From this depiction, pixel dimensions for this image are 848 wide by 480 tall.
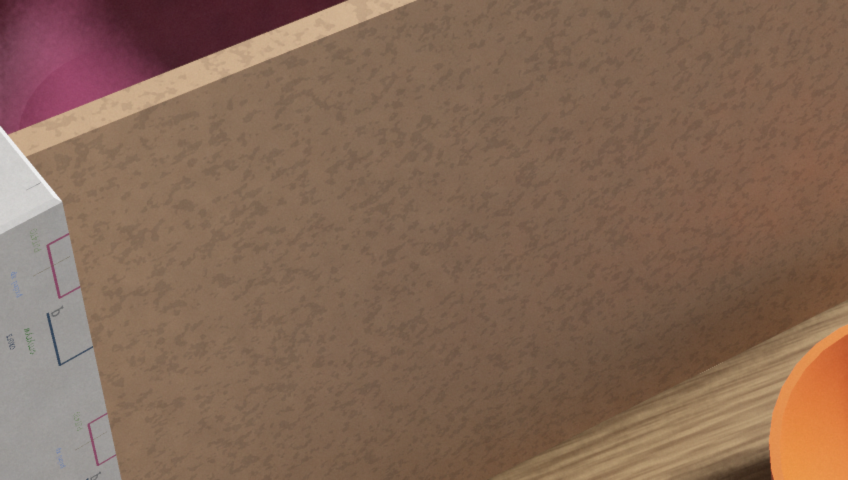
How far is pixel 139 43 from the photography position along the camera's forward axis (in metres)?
0.601

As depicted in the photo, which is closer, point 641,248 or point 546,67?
point 546,67

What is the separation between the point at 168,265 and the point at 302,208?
3.5 cm

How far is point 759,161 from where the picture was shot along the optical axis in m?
0.548

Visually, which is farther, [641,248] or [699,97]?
[641,248]

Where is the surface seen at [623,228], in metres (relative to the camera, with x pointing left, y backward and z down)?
(-0.055, -0.535, -0.003)

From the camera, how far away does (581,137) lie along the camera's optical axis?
0.491 metres

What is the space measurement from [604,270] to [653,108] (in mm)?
64

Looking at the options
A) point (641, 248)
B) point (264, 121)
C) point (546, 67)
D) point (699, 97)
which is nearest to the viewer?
point (264, 121)

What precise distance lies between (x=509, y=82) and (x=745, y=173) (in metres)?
0.116

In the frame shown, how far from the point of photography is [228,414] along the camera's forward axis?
49.7cm

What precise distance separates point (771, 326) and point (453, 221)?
180mm

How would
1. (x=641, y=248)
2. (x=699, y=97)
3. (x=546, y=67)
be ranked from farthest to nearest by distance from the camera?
(x=641, y=248)
(x=699, y=97)
(x=546, y=67)

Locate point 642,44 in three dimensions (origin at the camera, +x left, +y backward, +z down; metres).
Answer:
(-0.054, -0.476, -0.048)

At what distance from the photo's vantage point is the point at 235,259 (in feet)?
1.481

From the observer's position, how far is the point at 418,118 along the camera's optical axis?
0.450 m

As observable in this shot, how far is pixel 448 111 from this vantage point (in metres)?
0.454

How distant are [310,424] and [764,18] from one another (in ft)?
0.530

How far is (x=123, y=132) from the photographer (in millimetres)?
400

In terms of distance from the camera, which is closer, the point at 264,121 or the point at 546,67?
the point at 264,121

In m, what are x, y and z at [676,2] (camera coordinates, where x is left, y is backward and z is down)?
(-0.062, -0.471, -0.058)

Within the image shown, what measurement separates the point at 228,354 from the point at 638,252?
0.436 feet

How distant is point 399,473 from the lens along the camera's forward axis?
567 millimetres
